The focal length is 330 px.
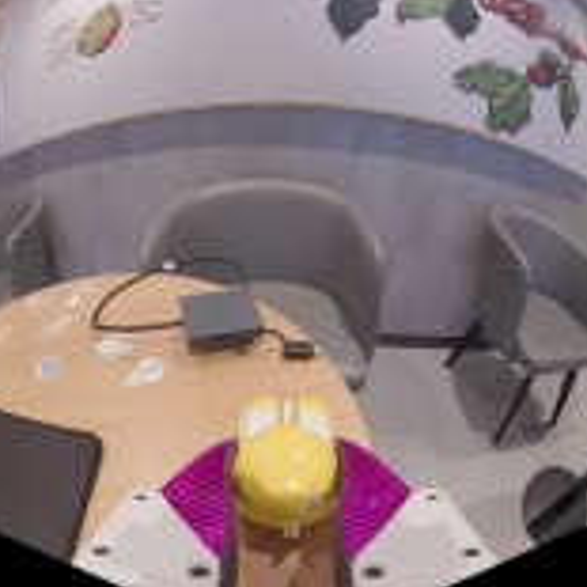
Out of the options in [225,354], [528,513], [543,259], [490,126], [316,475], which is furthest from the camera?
[543,259]

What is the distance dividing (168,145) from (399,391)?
1380mm

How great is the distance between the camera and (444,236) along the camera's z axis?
128.2cm

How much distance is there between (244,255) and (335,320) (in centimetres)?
35.4

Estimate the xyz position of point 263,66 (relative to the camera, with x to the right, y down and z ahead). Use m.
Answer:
(-0.096, -0.787, 0.935)

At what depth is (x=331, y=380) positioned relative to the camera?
273 millimetres

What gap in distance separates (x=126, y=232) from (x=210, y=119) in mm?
627

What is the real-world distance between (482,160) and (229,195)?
3.196 feet

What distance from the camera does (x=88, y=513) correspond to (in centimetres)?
14.6

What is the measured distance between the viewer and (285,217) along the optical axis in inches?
40.55

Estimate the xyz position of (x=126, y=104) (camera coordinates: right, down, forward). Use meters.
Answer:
(-0.626, -0.749, 0.998)

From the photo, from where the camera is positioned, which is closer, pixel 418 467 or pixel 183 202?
pixel 183 202

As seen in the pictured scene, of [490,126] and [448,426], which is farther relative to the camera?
[448,426]

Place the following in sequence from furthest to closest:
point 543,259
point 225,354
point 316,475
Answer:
point 543,259 → point 225,354 → point 316,475

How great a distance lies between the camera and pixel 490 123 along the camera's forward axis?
96.2 cm

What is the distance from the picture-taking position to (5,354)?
0.263m

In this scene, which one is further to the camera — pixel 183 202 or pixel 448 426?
pixel 448 426

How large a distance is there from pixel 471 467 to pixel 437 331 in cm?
73.4

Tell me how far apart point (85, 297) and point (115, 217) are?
43.60 inches

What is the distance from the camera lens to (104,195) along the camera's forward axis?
123.1 centimetres

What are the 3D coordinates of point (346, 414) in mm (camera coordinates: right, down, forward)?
(41, 92, 241)

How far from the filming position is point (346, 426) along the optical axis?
0.759ft

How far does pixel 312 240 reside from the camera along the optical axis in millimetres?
1034
